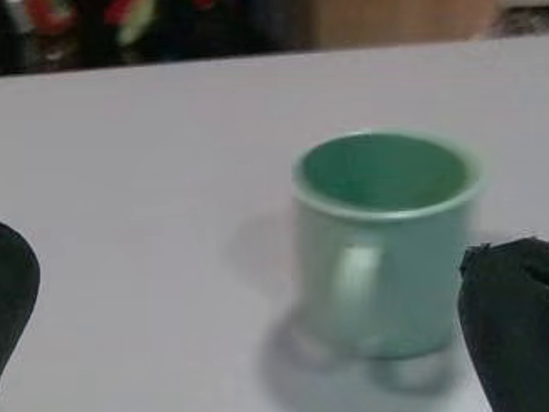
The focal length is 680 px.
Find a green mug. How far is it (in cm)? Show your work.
Pixel: (382, 196)
Edges: (388, 131), (388, 357)
Size in pixels = 357 - 131 = 226 px
True size ≈ 10.3 cm
Distance = focal length * true size / size in pixels = 680 * 10.3 / 226 = 31.0 cm
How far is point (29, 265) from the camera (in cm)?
10.0
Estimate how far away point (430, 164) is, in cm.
30.6
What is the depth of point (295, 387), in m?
0.30
